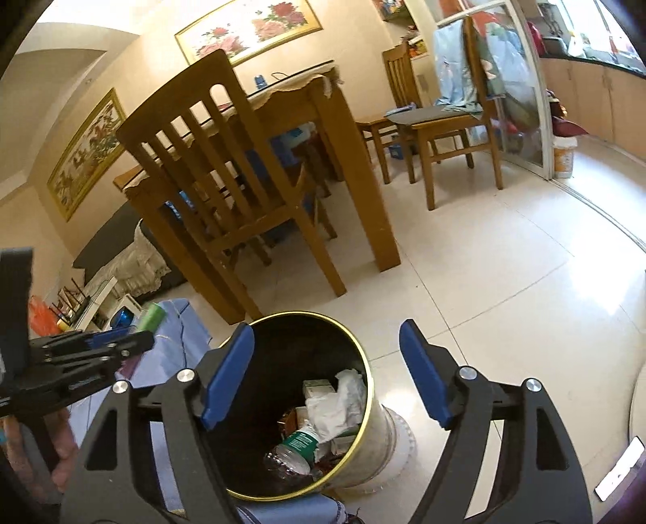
The camera sees the white crumpled tissue near x=343, y=396 at a depth of 30.7 cm.
Relative to the camera, the green label near x=297, y=448 sits at a depth of 27.5 cm.
Measured from the camera, the surface at x=479, y=195 is 111.2 cm away.
Along the camera's viewing axis, the surface at x=456, y=258 is 87.9 cm out.
Seen from the camera, the surface at x=183, y=73 lies at a depth of 43.2 cm.
In this photo, of the surface at x=132, y=260 and the surface at x=286, y=99, the more distant one is the surface at x=132, y=260.
